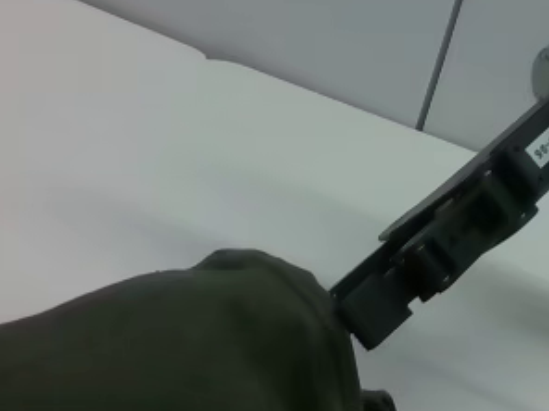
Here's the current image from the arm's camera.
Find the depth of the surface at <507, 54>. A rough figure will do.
Estimated at 82 cm.
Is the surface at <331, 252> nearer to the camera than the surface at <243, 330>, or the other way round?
The nearer one is the surface at <243, 330>.
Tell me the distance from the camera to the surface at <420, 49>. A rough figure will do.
I'd say 85 cm.
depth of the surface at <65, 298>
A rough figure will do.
Around 50 cm.
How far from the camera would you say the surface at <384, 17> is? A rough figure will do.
The surface at <384, 17> sits about 85 cm away.
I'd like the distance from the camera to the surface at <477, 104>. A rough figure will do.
84 cm from the camera.
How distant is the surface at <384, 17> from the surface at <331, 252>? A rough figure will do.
Best guess: 29 cm.
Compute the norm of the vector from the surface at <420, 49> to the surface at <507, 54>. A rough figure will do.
About 7 cm apart.
